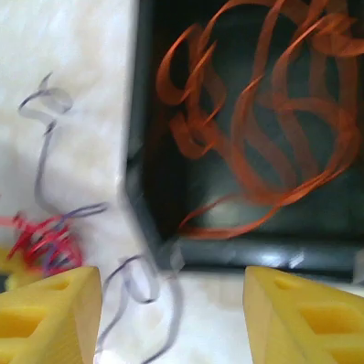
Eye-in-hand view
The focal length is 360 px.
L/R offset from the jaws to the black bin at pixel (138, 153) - 15 millimeters to the left
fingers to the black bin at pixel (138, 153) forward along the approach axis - 83 millimeters
